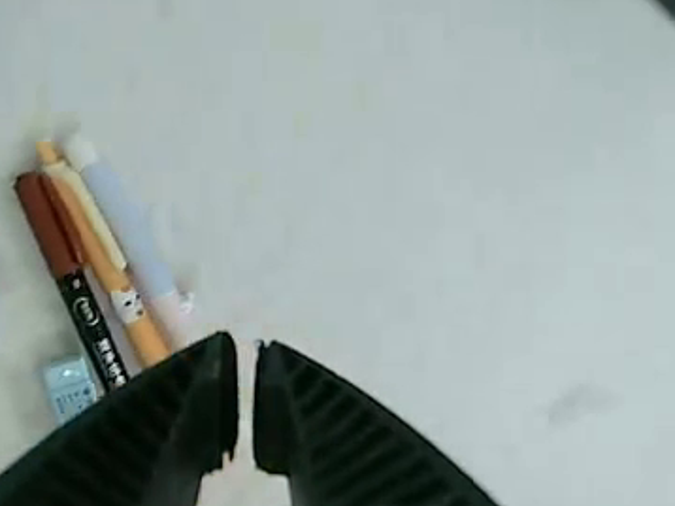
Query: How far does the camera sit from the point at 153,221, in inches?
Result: 13.2 in.
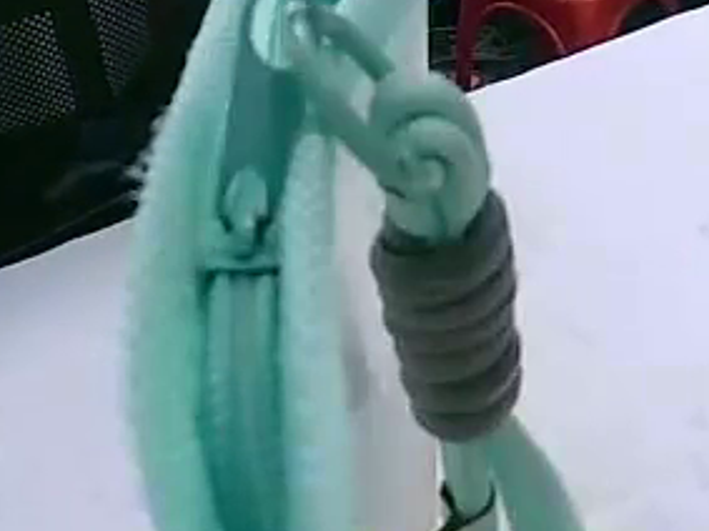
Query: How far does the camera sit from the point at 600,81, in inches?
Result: 23.6 in.
